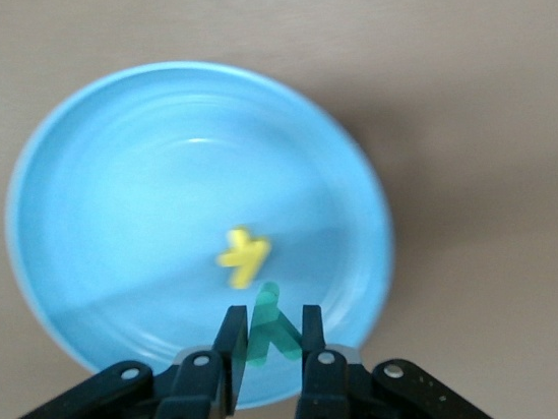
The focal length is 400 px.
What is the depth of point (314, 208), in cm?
21.3
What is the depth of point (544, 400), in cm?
25.6
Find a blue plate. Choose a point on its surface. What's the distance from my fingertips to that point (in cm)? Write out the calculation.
Where the fingertips would meet: pixel (273, 328), depth ≈ 16.4 cm
Blue plate: pixel (167, 155), depth ≈ 20.9 cm
Forward = object depth − fingertip depth = 20.9 − 16.4 = 4.5 cm
Right of the fingertips ≈ -5.9 cm
Down from the fingertips ≈ -7.5 cm
Straight-line distance = √(forward² + right² + down²) = √(4.5² + (-5.9)² + (-7.5)²) = 10.6 cm
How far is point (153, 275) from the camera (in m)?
0.228
